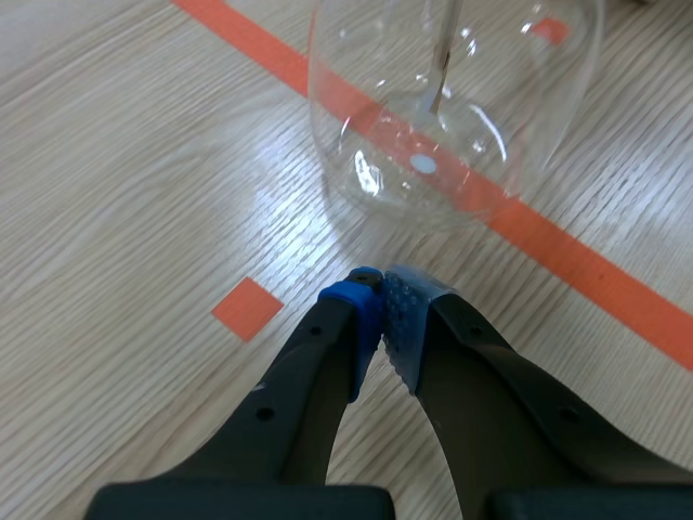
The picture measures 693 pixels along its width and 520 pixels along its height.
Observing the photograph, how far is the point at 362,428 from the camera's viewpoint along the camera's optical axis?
0.142 meters

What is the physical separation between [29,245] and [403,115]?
0.171 m

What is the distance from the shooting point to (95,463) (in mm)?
139

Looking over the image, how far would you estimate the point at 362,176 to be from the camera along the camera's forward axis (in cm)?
18.5

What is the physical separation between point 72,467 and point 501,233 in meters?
0.176

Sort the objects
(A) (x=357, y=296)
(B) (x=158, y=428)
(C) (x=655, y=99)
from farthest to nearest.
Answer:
(C) (x=655, y=99) > (B) (x=158, y=428) > (A) (x=357, y=296)

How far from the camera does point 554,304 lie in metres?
0.159

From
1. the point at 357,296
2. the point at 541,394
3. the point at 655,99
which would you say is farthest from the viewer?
the point at 655,99

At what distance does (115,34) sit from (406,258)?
0.667ft

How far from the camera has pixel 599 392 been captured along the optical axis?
0.145m

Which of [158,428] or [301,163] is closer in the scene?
[158,428]

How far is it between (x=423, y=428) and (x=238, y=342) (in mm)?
72

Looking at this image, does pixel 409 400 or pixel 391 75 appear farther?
pixel 391 75

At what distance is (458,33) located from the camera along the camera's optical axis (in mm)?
223

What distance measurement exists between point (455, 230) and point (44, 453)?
0.549 feet

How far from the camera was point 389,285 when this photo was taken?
0.120 metres

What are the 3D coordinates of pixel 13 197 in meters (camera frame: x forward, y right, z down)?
(0.184, -0.147, -0.031)

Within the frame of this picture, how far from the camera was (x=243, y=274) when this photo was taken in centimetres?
16.7

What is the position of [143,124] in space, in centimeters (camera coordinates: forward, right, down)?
(20.1, -9.8, -6.9)

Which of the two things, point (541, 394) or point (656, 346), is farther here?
point (656, 346)

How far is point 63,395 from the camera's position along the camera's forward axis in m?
0.148

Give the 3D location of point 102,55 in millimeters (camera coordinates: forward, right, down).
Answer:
(221, -130, -112)
